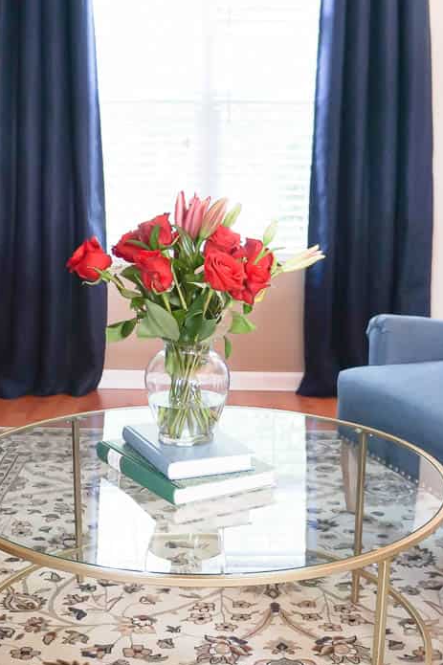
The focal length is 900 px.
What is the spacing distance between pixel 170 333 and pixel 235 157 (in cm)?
273

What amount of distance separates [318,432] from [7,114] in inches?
106

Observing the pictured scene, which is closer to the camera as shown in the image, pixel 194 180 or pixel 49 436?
pixel 49 436

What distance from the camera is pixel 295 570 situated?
4.68 feet

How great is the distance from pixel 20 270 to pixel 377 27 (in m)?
2.01

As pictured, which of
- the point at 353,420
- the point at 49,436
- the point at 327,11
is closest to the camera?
the point at 49,436

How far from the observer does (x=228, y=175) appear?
14.4 ft

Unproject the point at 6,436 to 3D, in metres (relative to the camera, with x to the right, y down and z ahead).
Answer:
(-0.51, 0.25, 2.12)

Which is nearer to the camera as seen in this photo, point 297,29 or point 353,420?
point 353,420

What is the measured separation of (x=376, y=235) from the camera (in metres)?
4.28

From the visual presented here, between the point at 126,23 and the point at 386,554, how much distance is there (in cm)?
340

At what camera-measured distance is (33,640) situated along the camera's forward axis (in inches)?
79.6

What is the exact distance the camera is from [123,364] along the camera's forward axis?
14.9ft

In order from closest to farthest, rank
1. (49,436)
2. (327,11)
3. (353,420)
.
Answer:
1. (49,436)
2. (353,420)
3. (327,11)

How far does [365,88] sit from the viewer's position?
4.18m

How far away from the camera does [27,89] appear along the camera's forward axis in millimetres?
4151

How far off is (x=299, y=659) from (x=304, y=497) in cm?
43

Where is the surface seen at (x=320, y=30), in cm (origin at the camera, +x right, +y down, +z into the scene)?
(45, -139, 418)

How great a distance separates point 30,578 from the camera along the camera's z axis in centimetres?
232

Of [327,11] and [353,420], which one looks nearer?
[353,420]

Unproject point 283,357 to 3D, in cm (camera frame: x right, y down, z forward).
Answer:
(31, 13, 454)

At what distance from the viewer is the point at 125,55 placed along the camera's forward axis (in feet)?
14.2

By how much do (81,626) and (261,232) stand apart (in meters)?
2.68
